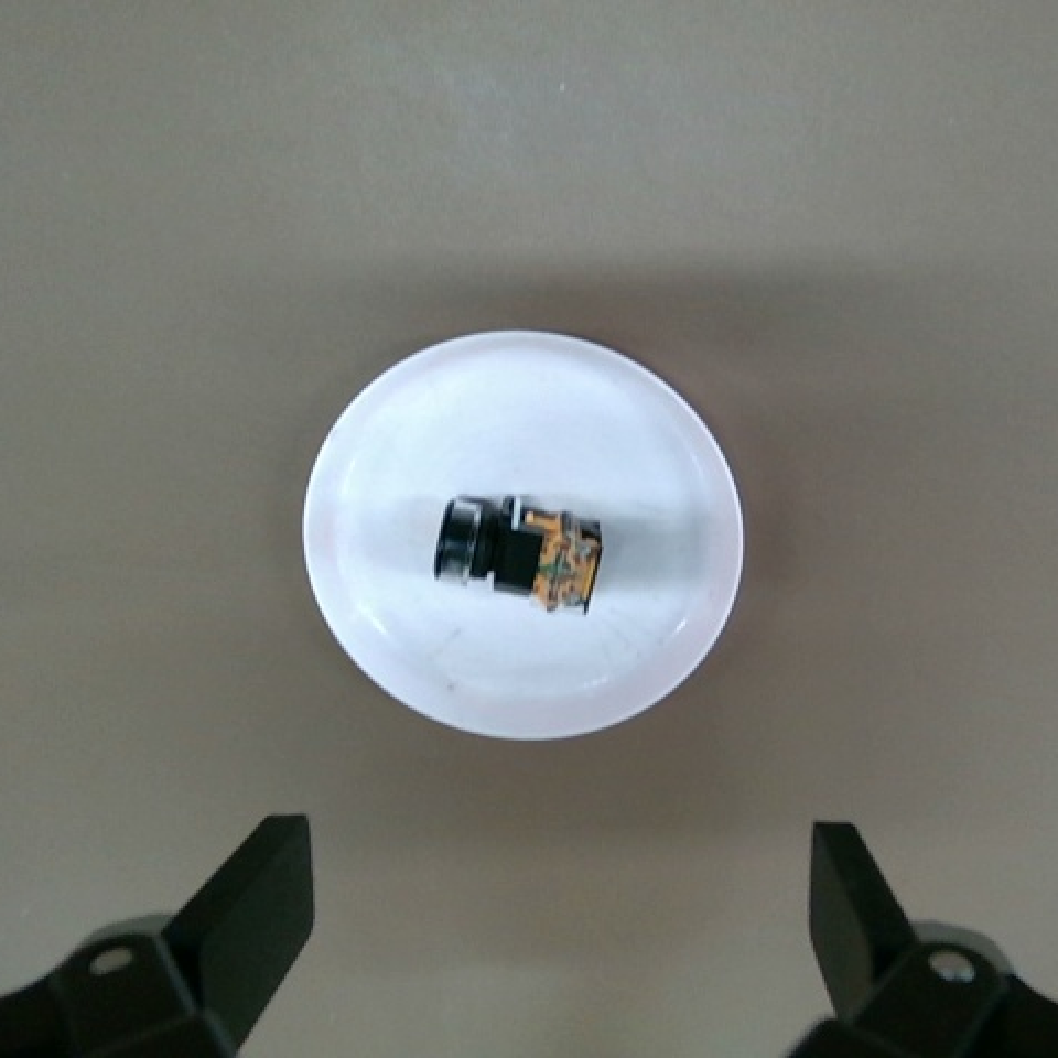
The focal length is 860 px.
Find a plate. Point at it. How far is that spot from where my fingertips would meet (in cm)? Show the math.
Where the fingertips would meet: pixel (568, 843), depth ≈ 16.4 cm
Plate: pixel (554, 419), depth ≈ 35.6 cm
Forward = object depth − fingertip depth = 35.6 − 16.4 = 19.2 cm
Right of the fingertips ≈ -1.9 cm
Down from the fingertips ≈ -10.7 cm
Straight-line distance = √(forward² + right² + down²) = √(19.2² + (-1.9)² + (-10.7)²) = 22.1 cm
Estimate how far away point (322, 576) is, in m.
0.364
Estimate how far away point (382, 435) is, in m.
0.353
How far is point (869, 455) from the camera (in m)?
0.367
